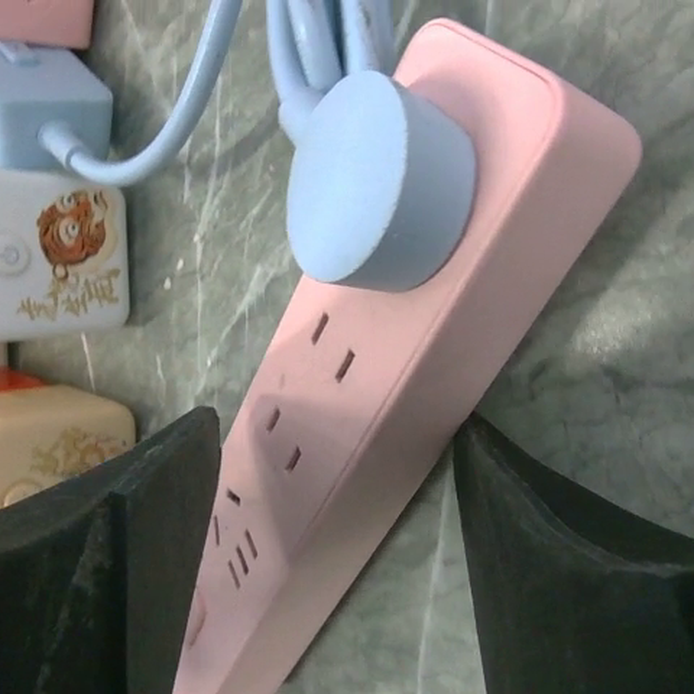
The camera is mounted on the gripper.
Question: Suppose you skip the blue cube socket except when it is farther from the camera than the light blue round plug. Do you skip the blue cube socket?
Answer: No

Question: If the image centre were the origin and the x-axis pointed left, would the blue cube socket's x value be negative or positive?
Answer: Positive

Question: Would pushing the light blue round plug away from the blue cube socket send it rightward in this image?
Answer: Yes

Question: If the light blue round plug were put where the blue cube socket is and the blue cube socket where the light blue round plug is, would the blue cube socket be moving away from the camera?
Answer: No

